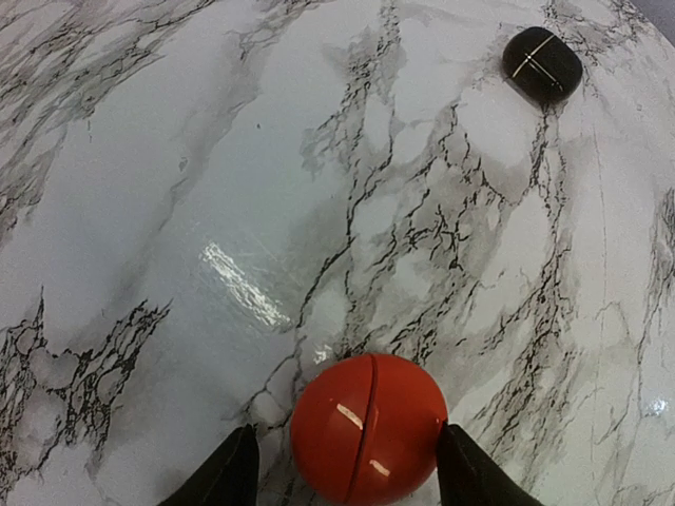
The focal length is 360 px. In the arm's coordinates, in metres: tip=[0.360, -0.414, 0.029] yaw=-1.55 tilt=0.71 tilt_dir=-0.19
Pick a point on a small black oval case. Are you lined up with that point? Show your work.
Small black oval case: pixel (542, 65)
Where the gripper would land, going straight down: (347, 445)
Offset right in the picture ≈ 0.106 m
Offset up in the picture ≈ 0.162 m
Picture right, in the arm's axes = (cos(yaw), sin(yaw)) = (cos(-1.55), sin(-1.55)) = (0.021, -1.000)
Picture up, in the arm's axes = (-sin(yaw), cos(yaw)) = (1.000, 0.021)
Move = offset right · picture right + offset up · picture up = 0.106 · (0.021, -1.000) + 0.162 · (1.000, 0.021) = (0.164, -0.103) m
Goal = tip + move = (0.360, -0.414) + (0.164, -0.103) = (0.524, -0.517) m
Length of the move = √(0.164² + (-0.103)²) = 0.194 m
Lined up (within 0.02 m)? 0.194 ≥ 0.02, so no
